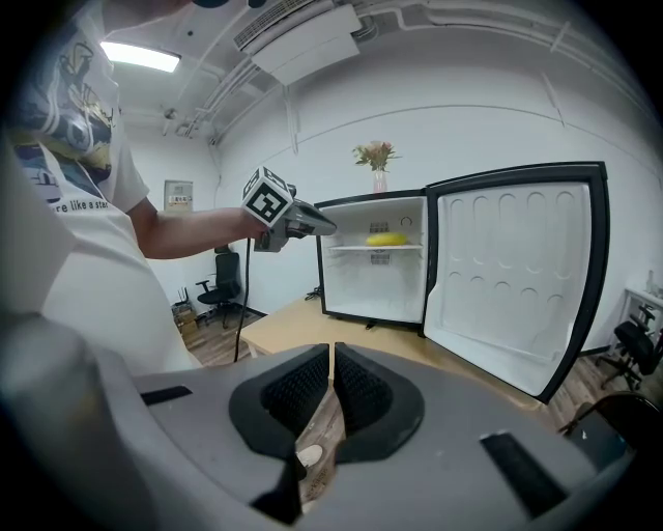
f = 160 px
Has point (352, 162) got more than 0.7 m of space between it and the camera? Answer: Yes
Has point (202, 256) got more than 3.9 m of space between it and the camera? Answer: No
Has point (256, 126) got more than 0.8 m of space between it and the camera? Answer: Yes
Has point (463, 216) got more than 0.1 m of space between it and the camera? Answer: Yes
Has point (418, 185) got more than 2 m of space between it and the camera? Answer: No
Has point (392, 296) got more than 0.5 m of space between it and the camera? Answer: Yes
